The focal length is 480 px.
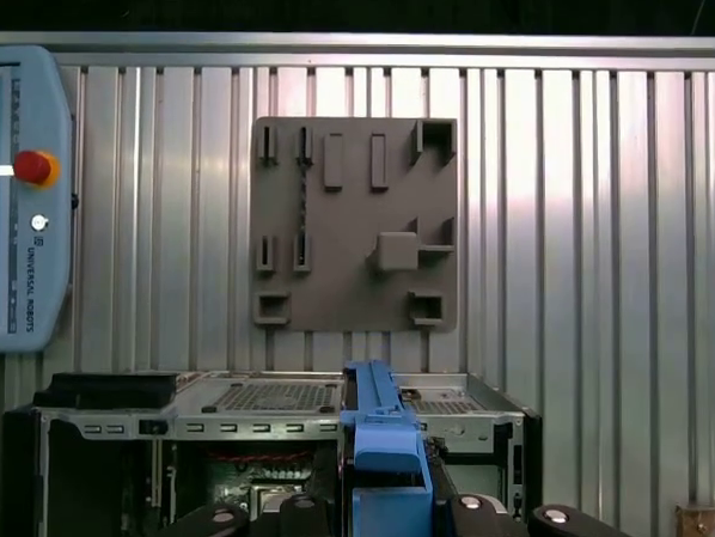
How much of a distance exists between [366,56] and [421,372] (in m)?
0.331

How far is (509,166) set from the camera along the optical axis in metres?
0.497

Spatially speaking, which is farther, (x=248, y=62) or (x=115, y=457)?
(x=248, y=62)

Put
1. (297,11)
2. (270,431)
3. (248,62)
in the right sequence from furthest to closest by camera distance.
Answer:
(297,11) > (248,62) > (270,431)

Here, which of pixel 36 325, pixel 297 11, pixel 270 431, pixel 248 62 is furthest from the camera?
pixel 297 11

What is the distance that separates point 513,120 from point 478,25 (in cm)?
99.2

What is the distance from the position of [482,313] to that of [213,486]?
1.050ft

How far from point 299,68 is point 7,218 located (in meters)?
0.321

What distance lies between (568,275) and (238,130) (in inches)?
14.66

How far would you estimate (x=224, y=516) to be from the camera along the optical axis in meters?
0.103

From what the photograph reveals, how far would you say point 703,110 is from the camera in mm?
507

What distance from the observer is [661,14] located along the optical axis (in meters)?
1.367

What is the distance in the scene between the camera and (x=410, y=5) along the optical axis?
1.325 meters

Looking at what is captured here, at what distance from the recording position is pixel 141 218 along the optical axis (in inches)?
18.97

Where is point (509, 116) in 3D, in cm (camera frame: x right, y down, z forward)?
(15.9, -15.8, 50.0)

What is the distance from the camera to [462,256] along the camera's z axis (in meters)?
0.492

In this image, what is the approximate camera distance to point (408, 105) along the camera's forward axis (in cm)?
49.7

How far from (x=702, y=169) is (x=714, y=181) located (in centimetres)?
1.8

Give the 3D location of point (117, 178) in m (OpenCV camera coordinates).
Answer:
(-0.249, -0.093, 0.487)

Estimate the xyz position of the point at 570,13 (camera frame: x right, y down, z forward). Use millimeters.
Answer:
(598, -714, 1346)

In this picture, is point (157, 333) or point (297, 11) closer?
point (157, 333)

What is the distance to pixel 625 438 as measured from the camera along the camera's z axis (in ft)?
1.595

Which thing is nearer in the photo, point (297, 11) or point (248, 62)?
point (248, 62)
